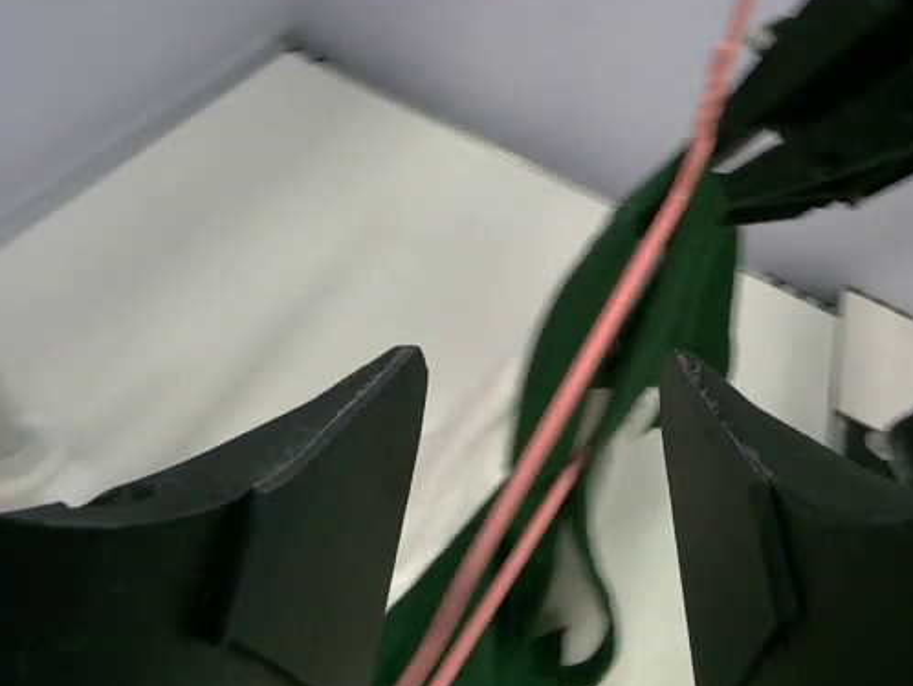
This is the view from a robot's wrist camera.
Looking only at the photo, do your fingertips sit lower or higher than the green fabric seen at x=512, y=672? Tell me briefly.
In the photo, the fingertips appear higher than the green fabric seen at x=512, y=672.
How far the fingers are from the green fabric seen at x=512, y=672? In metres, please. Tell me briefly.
Around 0.202 metres, I'd say.
